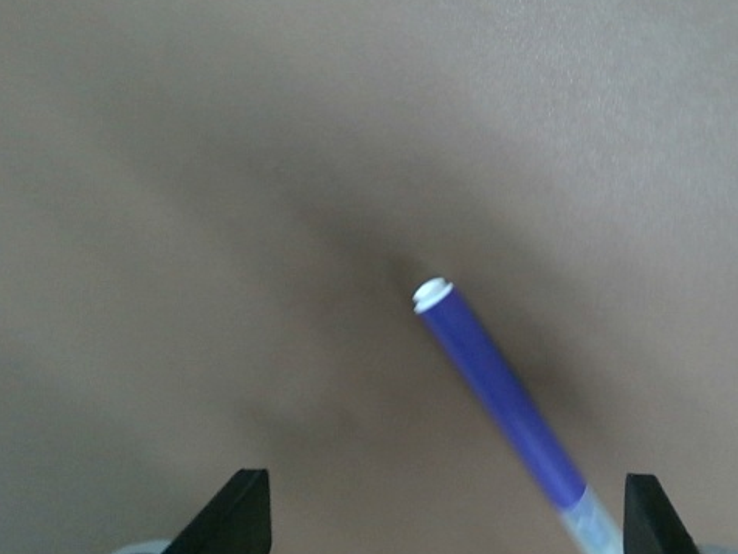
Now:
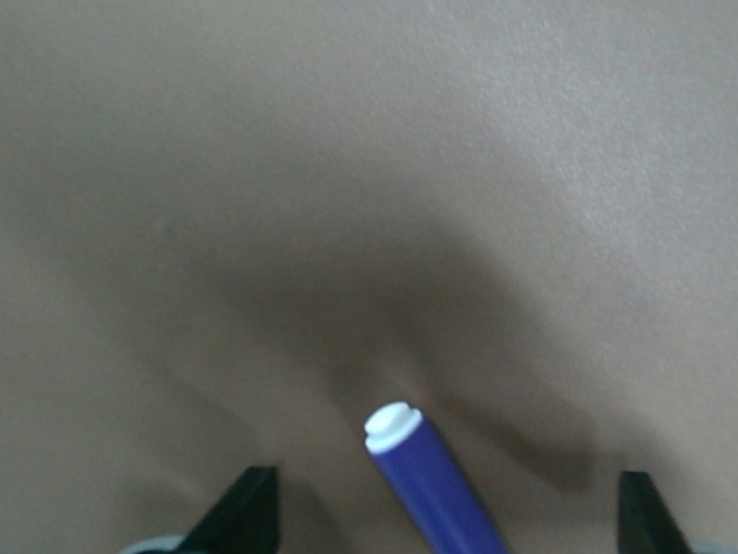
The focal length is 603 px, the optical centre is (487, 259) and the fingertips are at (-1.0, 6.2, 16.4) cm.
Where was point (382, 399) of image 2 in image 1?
[426, 276]
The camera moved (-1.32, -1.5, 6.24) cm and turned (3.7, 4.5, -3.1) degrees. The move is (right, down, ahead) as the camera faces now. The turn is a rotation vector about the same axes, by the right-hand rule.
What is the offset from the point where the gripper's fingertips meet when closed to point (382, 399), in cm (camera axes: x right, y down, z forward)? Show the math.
Same point in image 1: (426, 276)
Lens distortion: small
With the camera's turn undone = (426, 276) rotated by (-3.7, -4.5, 3.1) degrees = (375, 311)
Shift in y = 311 - 399 = -88 px
Pixels from centre = 311 - 259 = 52 px
Depth = (focal length * move down - pixels from centre * move ahead) / shift = (603 * (-1.5) - 52 * 6.24) / (-88) = (-904.5 - 324.48) / (-88) = -1228.98 / (-88) = 14.0 cm
Right of the camera = (x - centre x) * depth / focal length = (382 - 487) * 14.0 / 603 = -2.4 cm
Down from the camera = (y - centre y) * depth / focal length = (399 - 259) * 14.0 / 603 = 3.3 cm
Offset = (right, down, depth) - fingertips = (-2.4, 3.3, 14.0) - (-1.0, 6.2, 16.4) = (-1.4, -2.9, -2.4) cm
If I closed now, would that point be between the fingertips? no
